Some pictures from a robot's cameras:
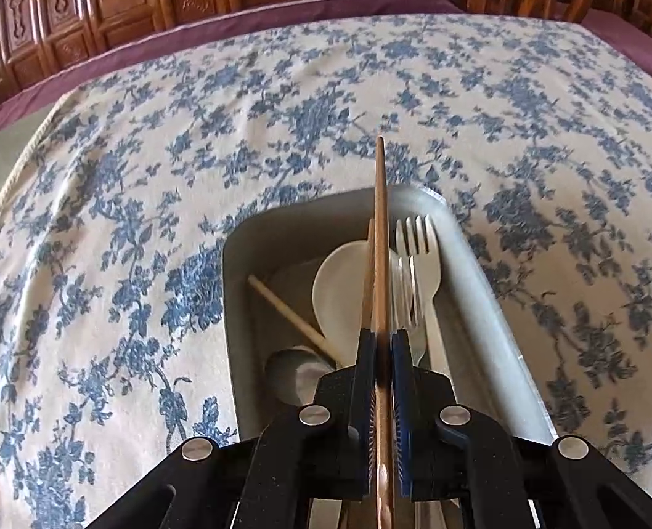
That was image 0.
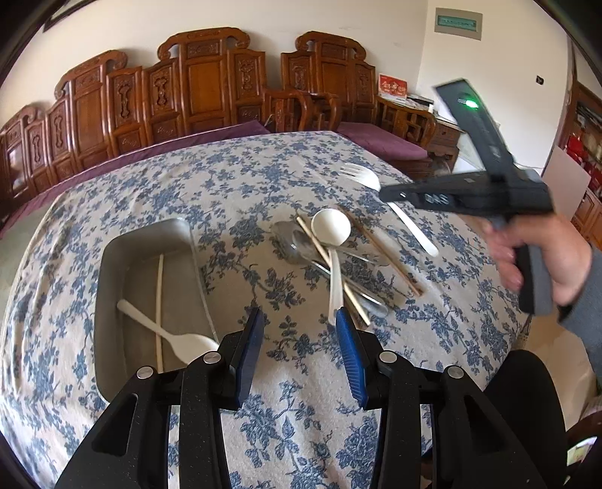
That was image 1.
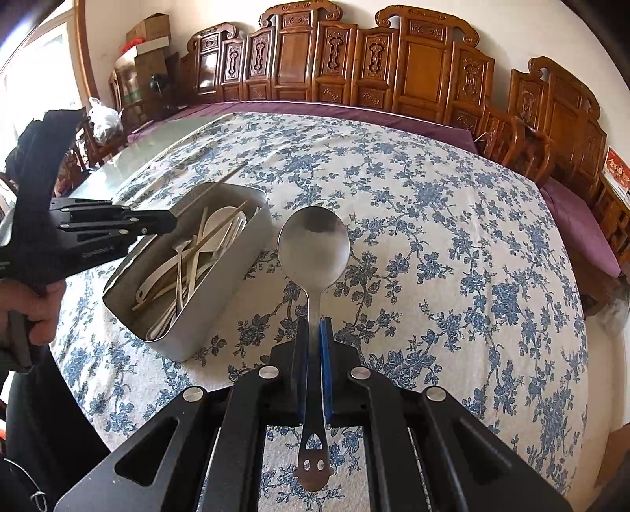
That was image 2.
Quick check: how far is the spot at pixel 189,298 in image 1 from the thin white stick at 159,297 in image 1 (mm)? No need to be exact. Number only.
39
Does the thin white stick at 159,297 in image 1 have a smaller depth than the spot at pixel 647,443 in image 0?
Nope.
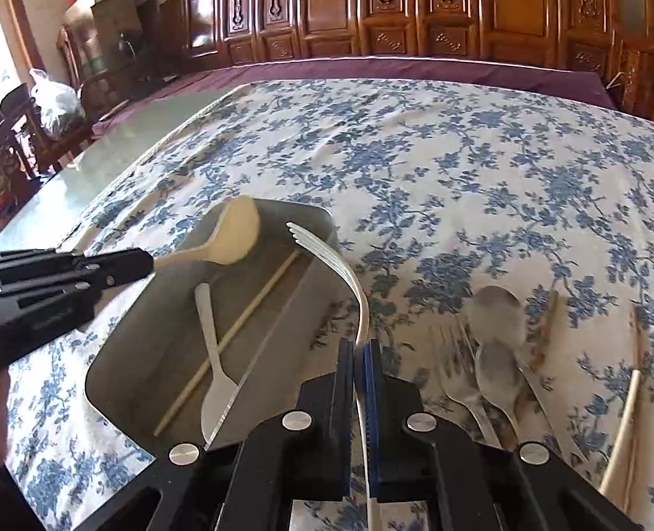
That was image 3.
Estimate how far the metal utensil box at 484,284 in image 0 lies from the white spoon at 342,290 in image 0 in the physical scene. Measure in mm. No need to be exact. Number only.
74
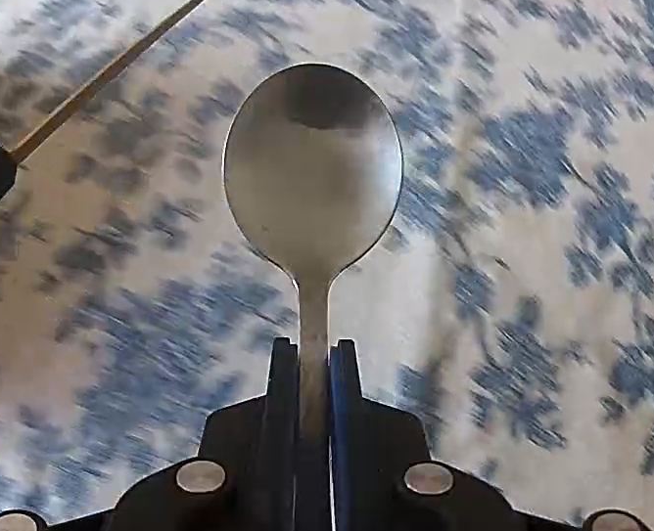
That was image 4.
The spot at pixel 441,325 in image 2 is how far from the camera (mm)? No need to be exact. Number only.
219
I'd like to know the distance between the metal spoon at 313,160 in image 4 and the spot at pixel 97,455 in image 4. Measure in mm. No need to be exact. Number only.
137
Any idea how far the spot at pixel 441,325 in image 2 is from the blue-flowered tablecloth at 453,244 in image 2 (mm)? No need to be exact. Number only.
126
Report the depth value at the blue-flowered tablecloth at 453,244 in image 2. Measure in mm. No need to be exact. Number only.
287
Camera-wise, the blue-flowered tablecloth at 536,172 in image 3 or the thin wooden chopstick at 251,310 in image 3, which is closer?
thin wooden chopstick
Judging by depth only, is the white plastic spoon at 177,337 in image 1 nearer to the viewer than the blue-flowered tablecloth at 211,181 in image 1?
Yep.
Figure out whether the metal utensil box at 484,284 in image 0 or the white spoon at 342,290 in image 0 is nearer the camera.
metal utensil box
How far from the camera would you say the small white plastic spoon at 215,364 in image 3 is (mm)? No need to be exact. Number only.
247
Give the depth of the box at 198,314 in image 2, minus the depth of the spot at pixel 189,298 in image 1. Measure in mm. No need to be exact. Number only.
-45
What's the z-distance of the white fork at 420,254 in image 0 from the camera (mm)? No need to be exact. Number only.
210
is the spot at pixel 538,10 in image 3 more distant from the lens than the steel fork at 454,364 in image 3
Yep.
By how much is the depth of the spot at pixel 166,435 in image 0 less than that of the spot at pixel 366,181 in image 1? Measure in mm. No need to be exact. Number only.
62
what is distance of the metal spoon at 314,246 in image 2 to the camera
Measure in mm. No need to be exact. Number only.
142
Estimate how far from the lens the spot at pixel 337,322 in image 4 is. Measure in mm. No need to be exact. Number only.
228
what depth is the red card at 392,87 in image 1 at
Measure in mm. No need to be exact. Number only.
1307
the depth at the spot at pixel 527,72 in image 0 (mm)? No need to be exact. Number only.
384
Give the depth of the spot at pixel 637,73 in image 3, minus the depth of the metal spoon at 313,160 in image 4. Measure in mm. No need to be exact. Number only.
387
